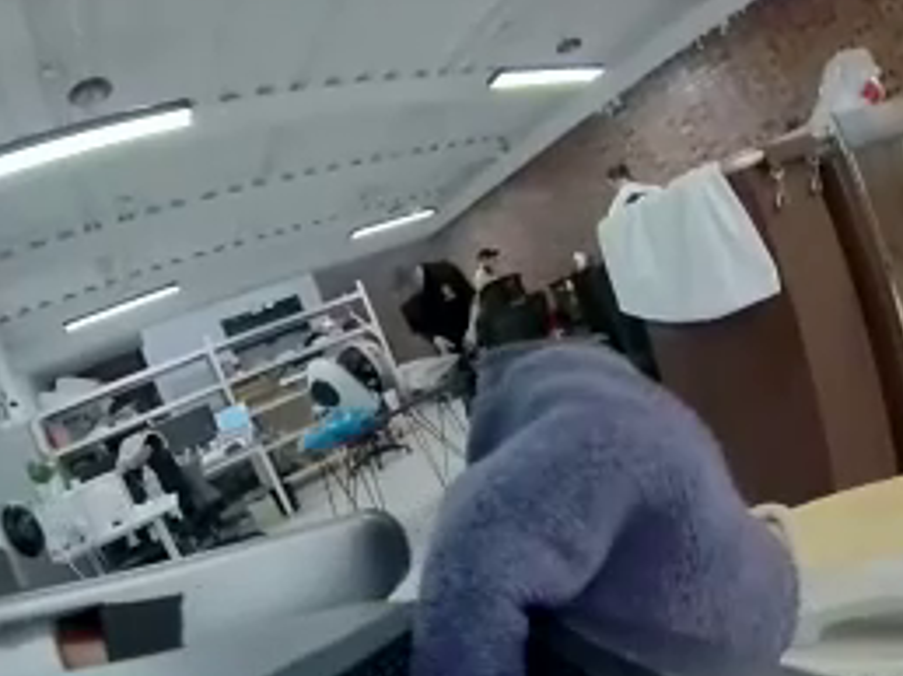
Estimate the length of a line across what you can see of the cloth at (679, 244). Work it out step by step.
Actual span ≈ 23.8 cm
Opposite edges: (658, 192), (711, 321)
Apparent span = sqrt((711 - 658)^2 + (321 - 192)^2) = 139 px
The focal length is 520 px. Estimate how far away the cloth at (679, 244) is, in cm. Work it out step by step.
Distance = focal length * actual span / apparent span = 520 * 23.8 / 139 = 89.0 cm
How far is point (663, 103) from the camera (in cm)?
425.1
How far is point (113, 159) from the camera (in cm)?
283.7
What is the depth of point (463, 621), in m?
0.089
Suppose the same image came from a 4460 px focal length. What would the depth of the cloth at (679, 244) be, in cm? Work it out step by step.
Distance = focal length * actual span / apparent span = 4460 * 23.8 / 139 = 763.7 cm
